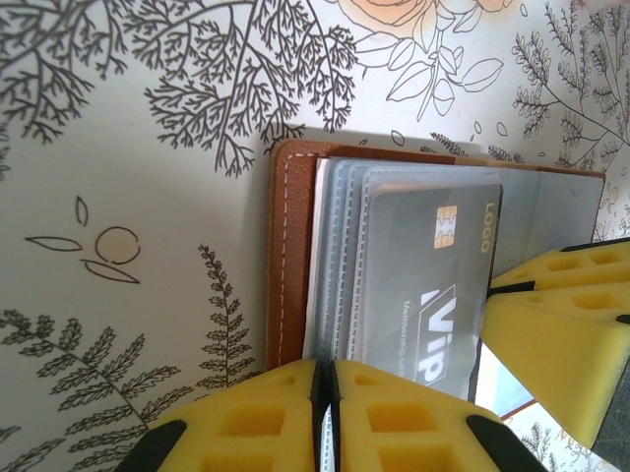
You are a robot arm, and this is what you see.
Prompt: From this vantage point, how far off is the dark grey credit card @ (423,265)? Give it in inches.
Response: 4.2in or so.

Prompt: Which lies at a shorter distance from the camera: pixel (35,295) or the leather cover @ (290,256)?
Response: It's pixel (35,295).

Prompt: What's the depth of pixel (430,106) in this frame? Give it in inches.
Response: Estimated at 4.2in.

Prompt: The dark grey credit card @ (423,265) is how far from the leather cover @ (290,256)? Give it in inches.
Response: It comes to 1.6in.

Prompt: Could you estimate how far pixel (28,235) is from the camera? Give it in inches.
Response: About 2.5in.

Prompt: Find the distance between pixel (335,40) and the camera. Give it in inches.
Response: Estimated at 3.4in.

